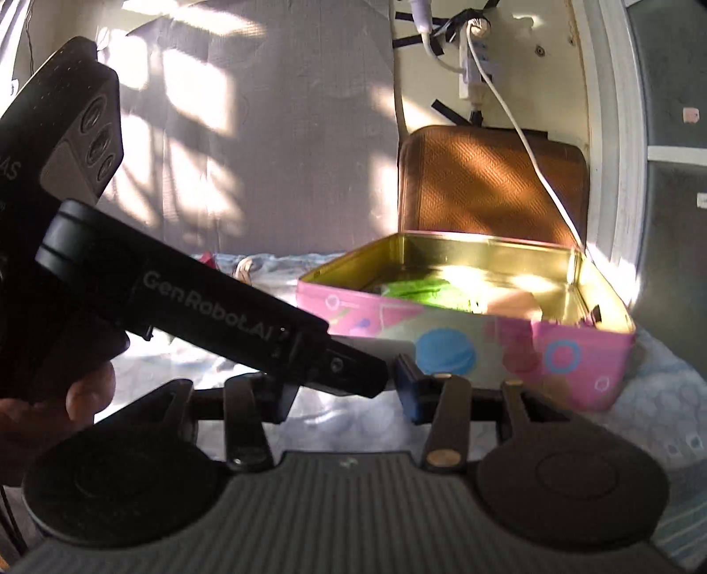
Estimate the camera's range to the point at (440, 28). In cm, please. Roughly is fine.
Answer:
Around 43 cm
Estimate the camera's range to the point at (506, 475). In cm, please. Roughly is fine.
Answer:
Around 5 cm
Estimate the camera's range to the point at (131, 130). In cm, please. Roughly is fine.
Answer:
Around 55 cm
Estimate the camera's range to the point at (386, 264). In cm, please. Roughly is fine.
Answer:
Around 51 cm
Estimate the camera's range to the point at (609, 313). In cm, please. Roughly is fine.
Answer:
Around 25 cm
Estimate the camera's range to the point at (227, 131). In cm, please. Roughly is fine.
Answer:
Around 54 cm
